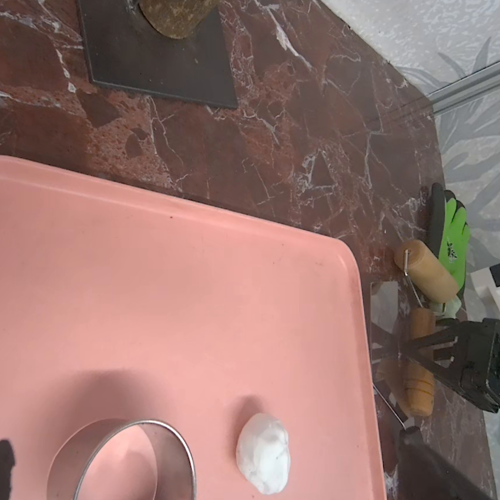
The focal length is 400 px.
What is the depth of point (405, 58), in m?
0.679
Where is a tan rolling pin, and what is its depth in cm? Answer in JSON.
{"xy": [414, 259], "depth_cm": 47.9}
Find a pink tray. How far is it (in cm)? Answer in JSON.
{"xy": [108, 300], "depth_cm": 24.2}
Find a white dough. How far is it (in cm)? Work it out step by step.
Position in the image: (261, 445)
Endpoints: (236, 453), (289, 453)
Size in pixels = 289 - 236 = 53 px
Actual size ≈ 3.6 cm
Distance from the camera = focal length * actual size / size in pixels = 400 * 3.6 / 53 = 27.2 cm
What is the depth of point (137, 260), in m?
0.260
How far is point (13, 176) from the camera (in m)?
0.218
